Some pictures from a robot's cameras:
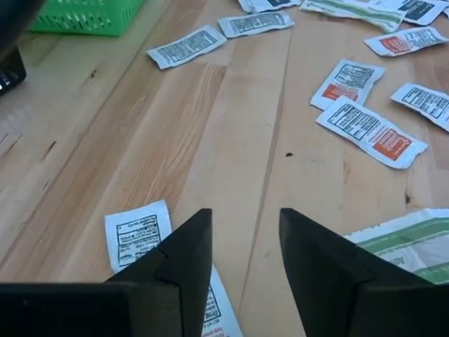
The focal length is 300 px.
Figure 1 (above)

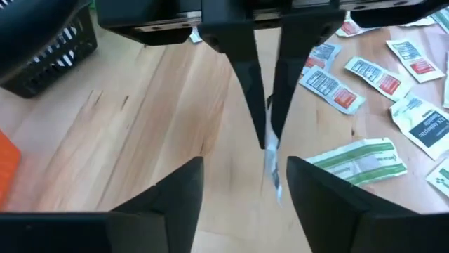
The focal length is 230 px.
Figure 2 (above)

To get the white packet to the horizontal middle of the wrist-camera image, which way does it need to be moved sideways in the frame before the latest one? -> Left.
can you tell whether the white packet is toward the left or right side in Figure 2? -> Right.
